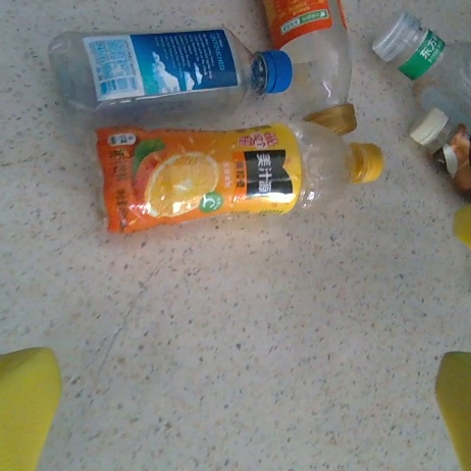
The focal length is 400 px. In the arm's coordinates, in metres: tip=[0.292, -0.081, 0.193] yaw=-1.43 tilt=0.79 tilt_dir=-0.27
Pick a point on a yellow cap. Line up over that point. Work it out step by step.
Yellow cap: pixel (366, 162)
Where the gripper would land: (145, 339)
Offset right in the picture: about 0.146 m
Offset up in the picture: about 0.125 m
Picture right, in the arm's axes = (cos(yaw), sin(yaw)) = (cos(-1.43), sin(-1.43)) = (0.140, -0.990)
Picture up, in the arm's axes = (-sin(yaw), cos(yaw)) = (0.990, 0.140)
Move = offset right * picture right + offset up * picture up = 0.146 * (0.140, -0.990) + 0.125 * (0.990, 0.140) = (0.144, -0.127) m
Goal = tip + move = (0.292, -0.081) + (0.144, -0.127) = (0.436, -0.208) m
Length of the move = sqrt(0.144^2 + (-0.127)^2) = 0.192 m
Lined up already (within 0.02 m)? 0.192 >= 0.02, so no
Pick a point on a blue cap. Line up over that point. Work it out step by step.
Blue cap: pixel (276, 71)
Where the gripper would land: (145, 339)
Offset right in the picture: about 0.077 m
Offset up in the picture: about 0.187 m
Picture right, in the arm's axes = (cos(yaw), sin(yaw)) = (cos(-1.43), sin(-1.43)) = (0.140, -0.990)
Picture up, in the arm's axes = (-sin(yaw), cos(yaw)) = (0.990, 0.140)
Move = offset right * picture right + offset up * picture up = 0.077 * (0.140, -0.990) + 0.187 * (0.990, 0.140) = (0.196, -0.050) m
Goal = tip + move = (0.292, -0.081) + (0.196, -0.050) = (0.488, -0.131) m
Length of the move = sqrt(0.196^2 + (-0.050)^2) = 0.202 m
Lined up already (within 0.02 m)? 0.202 >= 0.02, so no
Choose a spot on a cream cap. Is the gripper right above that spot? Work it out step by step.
Cream cap: pixel (428, 126)
Where the gripper would land: (145, 339)
Offset right in the picture: about 0.230 m
Offset up in the picture: about 0.178 m
Picture right, in the arm's axes = (cos(yaw), sin(yaw)) = (cos(-1.43), sin(-1.43)) = (0.140, -0.990)
Picture up, in the arm's axes = (-sin(yaw), cos(yaw)) = (0.990, 0.140)
Move = offset right * picture right + offset up * picture up = 0.230 * (0.140, -0.990) + 0.178 * (0.990, 0.140) = (0.208, -0.203) m
Goal = tip + move = (0.292, -0.081) + (0.208, -0.203) = (0.500, -0.284) m
Length of the move = sqrt(0.208^2 + (-0.203)^2) = 0.291 m
Lined up (within 0.02 m)? 0.291 >= 0.02, so no
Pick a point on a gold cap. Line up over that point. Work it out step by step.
Gold cap: pixel (332, 119)
Where the gripper would land: (145, 339)
Offset right in the picture: about 0.123 m
Offset up in the picture: about 0.158 m
Picture right, in the arm's axes = (cos(yaw), sin(yaw)) = (cos(-1.43), sin(-1.43)) = (0.140, -0.990)
Picture up, in the arm's axes = (-sin(yaw), cos(yaw)) = (0.990, 0.140)
Move = offset right * picture right + offset up * picture up = 0.123 * (0.140, -0.990) + 0.158 * (0.990, 0.140) = (0.174, -0.100) m
Goal = tip + move = (0.292, -0.081) + (0.174, -0.100) = (0.466, -0.181) m
Length of the move = sqrt(0.174^2 + (-0.100)^2) = 0.201 m
Lined up already (within 0.02 m)? 0.201 >= 0.02, so no
